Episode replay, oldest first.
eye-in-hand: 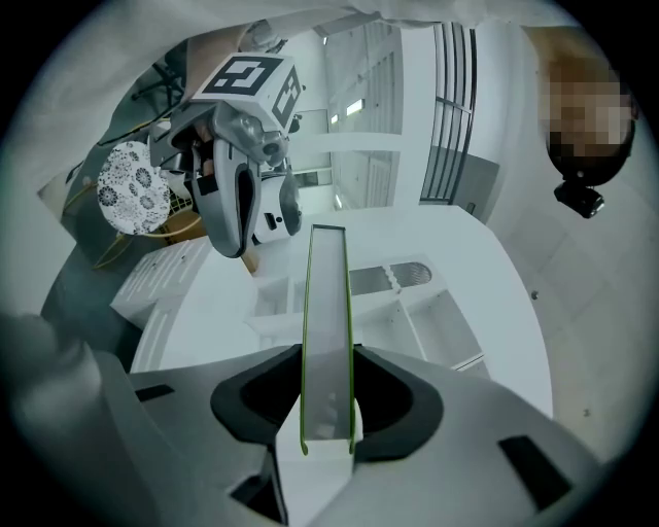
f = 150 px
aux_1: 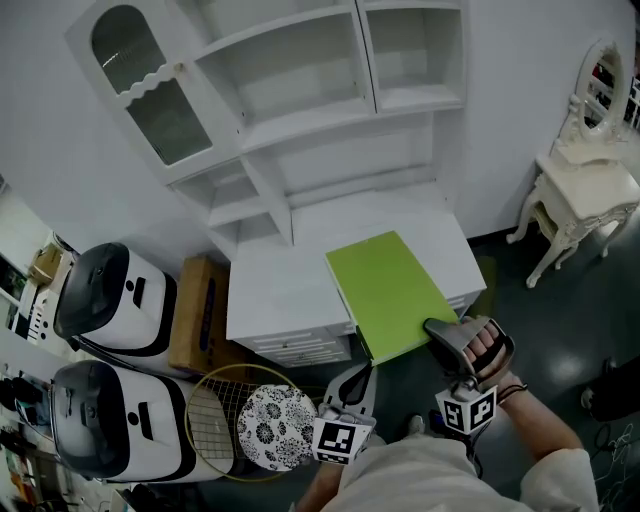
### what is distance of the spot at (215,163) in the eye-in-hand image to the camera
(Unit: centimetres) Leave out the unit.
8.8

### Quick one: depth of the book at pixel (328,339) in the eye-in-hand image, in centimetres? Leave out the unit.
9.7

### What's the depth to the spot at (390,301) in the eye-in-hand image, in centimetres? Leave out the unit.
77.4

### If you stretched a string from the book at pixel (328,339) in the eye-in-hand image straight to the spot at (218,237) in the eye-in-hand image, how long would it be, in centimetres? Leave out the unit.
12.1

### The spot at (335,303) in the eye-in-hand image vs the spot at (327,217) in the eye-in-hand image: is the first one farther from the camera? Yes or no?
No

